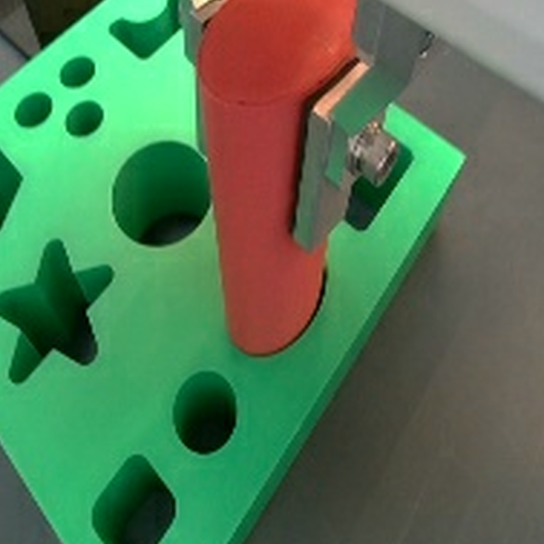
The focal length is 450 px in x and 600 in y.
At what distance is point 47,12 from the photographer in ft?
0.96

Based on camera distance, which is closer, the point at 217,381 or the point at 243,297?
the point at 243,297

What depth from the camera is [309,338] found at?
0.661ft

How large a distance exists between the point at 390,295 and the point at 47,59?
22.8cm

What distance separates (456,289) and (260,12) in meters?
0.19

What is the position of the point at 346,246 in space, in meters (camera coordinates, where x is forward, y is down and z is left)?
(0.222, -0.009, -0.036)

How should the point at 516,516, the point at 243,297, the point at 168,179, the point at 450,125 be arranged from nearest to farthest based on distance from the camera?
the point at 243,297 < the point at 516,516 < the point at 168,179 < the point at 450,125

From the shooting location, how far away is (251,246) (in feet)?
0.51

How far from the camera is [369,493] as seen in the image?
0.23 metres

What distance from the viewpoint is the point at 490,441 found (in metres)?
0.24

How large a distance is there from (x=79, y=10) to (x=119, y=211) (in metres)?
0.15

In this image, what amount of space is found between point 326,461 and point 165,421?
8.9 centimetres

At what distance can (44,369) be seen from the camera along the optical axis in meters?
0.19

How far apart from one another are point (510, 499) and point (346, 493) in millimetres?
80

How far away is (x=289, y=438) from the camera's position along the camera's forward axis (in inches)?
7.24

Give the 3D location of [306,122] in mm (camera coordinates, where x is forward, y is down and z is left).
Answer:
(126, -31, -9)

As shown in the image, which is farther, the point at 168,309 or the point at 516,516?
the point at 516,516

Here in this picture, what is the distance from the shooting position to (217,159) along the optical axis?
135 millimetres

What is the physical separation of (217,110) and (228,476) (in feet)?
0.36

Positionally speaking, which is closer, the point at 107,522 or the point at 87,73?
the point at 107,522

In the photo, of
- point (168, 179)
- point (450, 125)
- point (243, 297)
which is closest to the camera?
point (243, 297)

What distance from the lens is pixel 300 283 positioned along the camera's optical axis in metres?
0.17

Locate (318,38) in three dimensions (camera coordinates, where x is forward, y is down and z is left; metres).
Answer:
(0.124, -0.048, -0.013)
